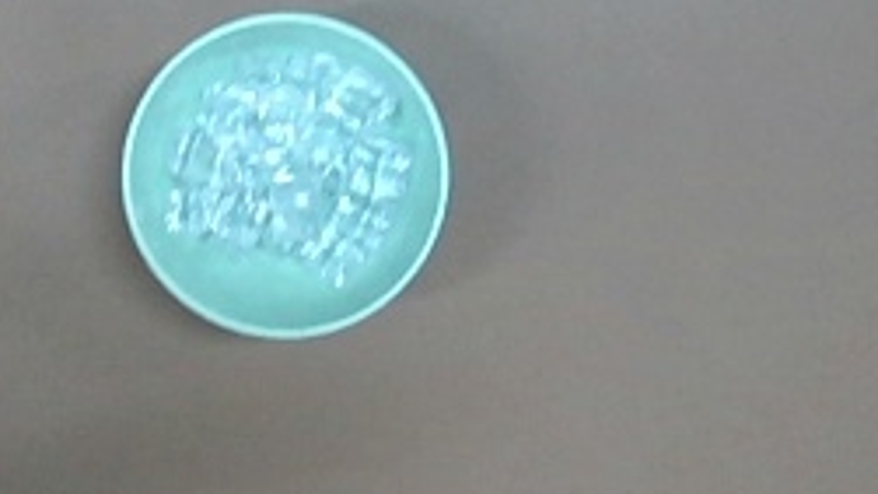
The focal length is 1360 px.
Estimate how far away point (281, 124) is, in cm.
58.2
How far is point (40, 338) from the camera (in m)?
0.607
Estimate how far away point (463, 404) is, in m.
0.626
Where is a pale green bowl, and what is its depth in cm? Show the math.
Location: (274, 299)
Endpoints: (124, 176), (449, 176)
Apparent size = 449 - 124 = 325 px
True size ≈ 13.5 cm
Depth = focal length × true size / apparent size = 1360 × 13.5 / 325 = 56.5 cm
